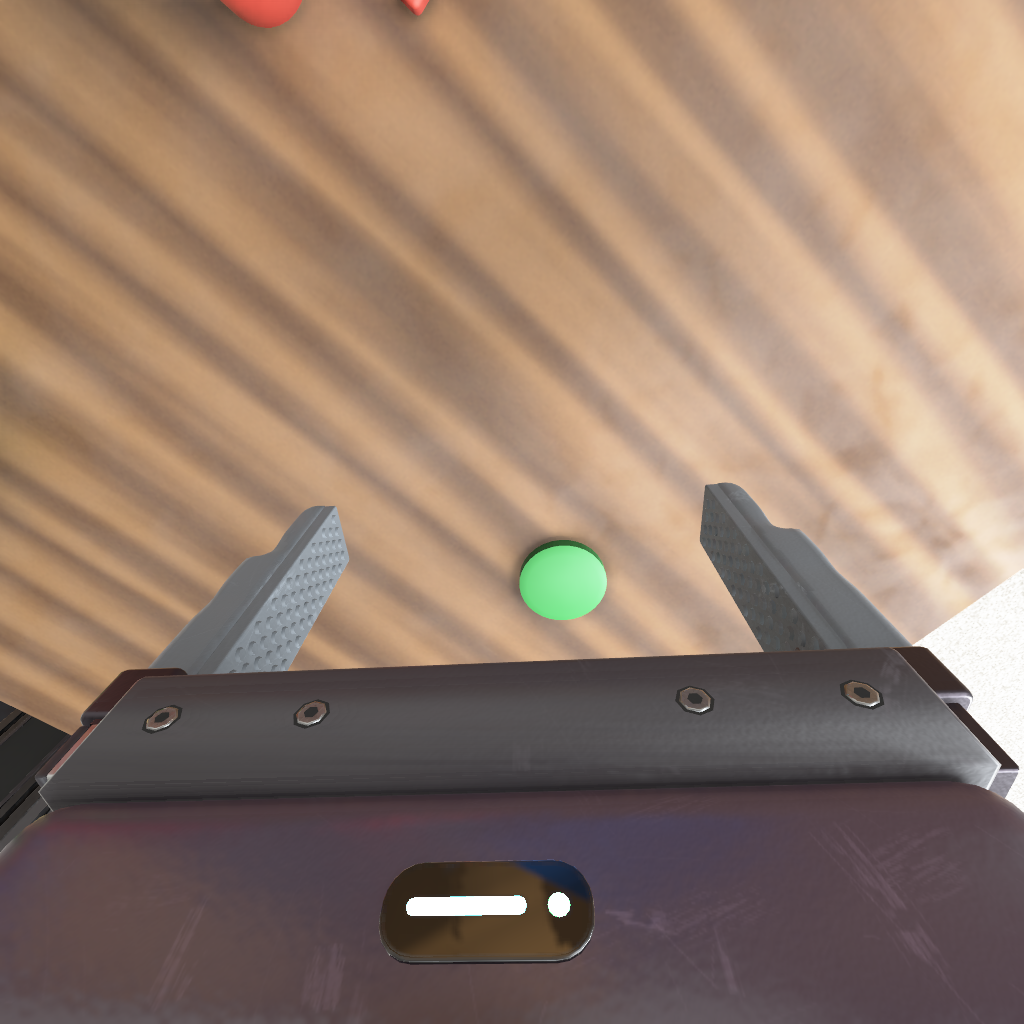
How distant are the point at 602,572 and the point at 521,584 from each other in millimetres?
41

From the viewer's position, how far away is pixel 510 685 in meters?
0.072

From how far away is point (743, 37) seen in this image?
181 mm

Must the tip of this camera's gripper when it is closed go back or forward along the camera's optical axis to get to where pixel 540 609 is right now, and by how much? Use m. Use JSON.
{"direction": "forward", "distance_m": 0.106}

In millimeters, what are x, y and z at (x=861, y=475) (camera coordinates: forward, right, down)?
(246, 163, -17)

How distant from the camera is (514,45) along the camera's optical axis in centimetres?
18.3

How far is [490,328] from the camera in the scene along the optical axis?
0.727ft

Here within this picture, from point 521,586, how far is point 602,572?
0.135 ft

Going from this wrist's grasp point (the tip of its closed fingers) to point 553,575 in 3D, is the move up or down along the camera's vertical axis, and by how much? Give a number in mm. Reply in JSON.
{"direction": "down", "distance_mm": 28}

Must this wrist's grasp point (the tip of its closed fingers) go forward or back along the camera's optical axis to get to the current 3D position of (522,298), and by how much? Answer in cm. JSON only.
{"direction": "forward", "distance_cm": 5.3}

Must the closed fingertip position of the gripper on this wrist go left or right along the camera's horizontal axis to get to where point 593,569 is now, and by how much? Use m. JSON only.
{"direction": "right", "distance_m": 0.038}

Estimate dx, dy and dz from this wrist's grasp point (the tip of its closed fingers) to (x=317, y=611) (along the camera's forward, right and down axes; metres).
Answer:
(-0.019, -0.056, 0.024)

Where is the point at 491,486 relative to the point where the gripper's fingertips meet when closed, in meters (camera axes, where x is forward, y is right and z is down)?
(0.087, -0.012, -0.016)

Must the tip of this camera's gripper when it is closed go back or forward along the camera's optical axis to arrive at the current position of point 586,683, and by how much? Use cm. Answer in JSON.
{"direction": "back", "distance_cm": 9.2}

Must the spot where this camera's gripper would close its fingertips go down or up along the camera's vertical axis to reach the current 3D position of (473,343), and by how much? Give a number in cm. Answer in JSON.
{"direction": "up", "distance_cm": 7.5}

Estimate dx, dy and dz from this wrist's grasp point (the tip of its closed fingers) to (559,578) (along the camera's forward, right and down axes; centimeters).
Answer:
(9.8, 2.1, 3.0)

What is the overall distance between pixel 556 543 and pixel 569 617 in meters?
0.042

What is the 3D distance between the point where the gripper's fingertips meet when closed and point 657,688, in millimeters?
97

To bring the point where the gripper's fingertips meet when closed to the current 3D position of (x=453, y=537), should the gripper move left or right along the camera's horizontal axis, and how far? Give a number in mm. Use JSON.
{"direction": "left", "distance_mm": 31}

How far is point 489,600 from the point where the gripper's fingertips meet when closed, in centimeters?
12.3
